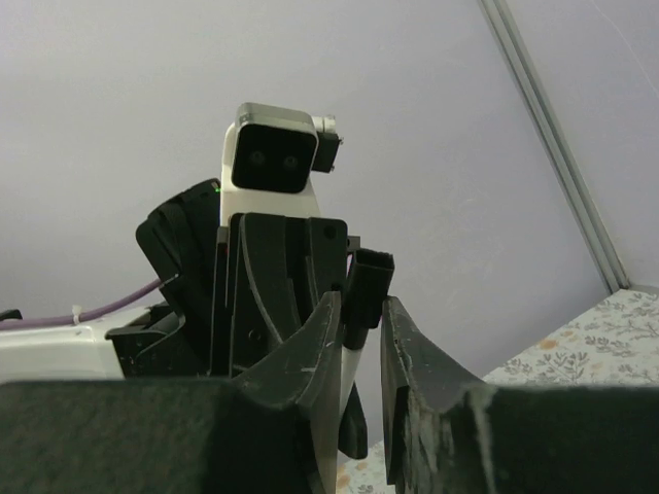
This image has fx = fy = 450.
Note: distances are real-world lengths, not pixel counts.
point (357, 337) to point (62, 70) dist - 754mm.
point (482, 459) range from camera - 31mm.
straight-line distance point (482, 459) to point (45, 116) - 828mm.
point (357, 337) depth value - 143mm.
